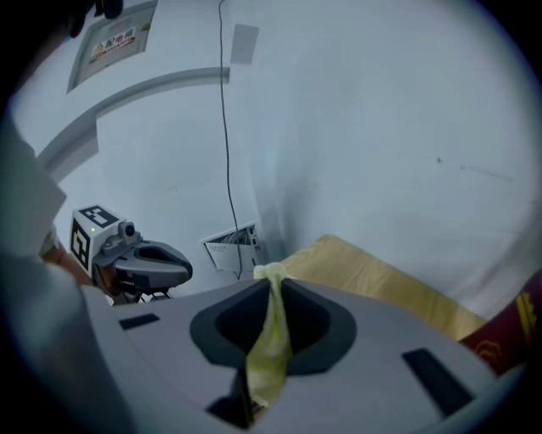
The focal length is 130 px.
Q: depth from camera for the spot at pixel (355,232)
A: Measured from the camera, the spot at pixel (355,232) is 29.6 cm away.
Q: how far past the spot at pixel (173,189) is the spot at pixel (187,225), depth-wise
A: The camera's distance to the spot at pixel (187,225) is greater than its distance to the spot at pixel (173,189) by 7.6 cm.
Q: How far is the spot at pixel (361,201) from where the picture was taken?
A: The distance between the lens and the spot at pixel (361,201) is 25.8 cm.
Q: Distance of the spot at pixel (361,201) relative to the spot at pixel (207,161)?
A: In the real scene, the spot at pixel (207,161) and the spot at pixel (361,201) are separated by 60.3 cm, point to point.
